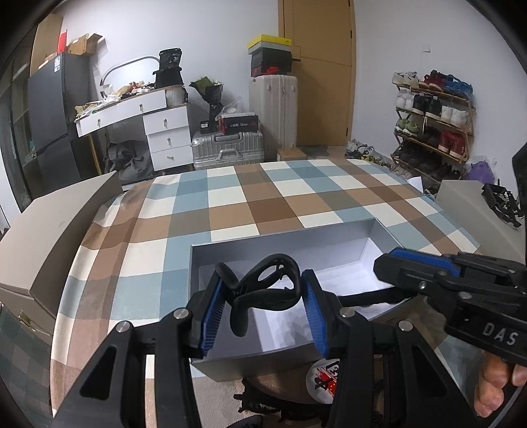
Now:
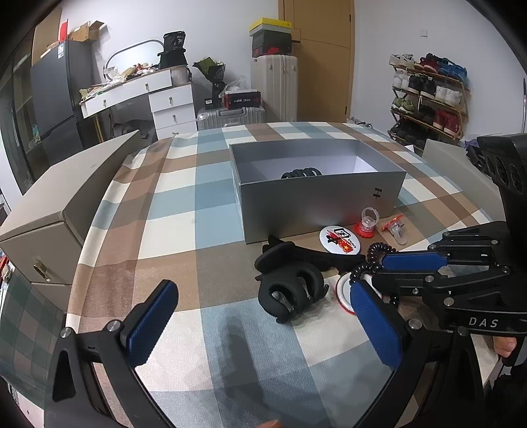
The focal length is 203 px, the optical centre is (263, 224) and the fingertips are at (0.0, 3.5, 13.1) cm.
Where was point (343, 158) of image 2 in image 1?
[351, 244]
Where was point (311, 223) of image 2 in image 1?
[299, 361]
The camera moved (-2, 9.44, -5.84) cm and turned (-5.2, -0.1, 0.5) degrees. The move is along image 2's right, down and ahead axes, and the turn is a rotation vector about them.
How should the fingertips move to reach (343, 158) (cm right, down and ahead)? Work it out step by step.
Same point in image 1: (351, 244)
Lens distortion: too large to triangulate
Estimated depth: about 26.1 cm
Right of the camera: about 11.2 cm
Down from the camera: about -9.4 cm
Offset = (right, down, depth) - fingertips = (11.2, -9.4, 26.1) - (0.0, 3.5, 13.1) = (11.2, -12.9, 13.0) cm
Would the fingertips close on that exact spot? no
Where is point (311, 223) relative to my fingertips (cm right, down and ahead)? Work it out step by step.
Same point in image 1: (299, 361)
Lens distortion: too large to triangulate
Estimated depth: about 19.3 cm
Right of the camera = (x - centre x) * depth / focal length = (311 - 263) * 19.3 / 203 = 4.6 cm
Down from the camera = (y - centre y) * depth / focal length = (223 - 224) * 19.3 / 203 = -0.1 cm
Offset = (right, down, depth) - fingertips = (4.6, -0.1, 19.3) - (0.0, 3.5, 13.1) = (4.6, -3.6, 6.2) cm
Would the fingertips close on that exact spot? no
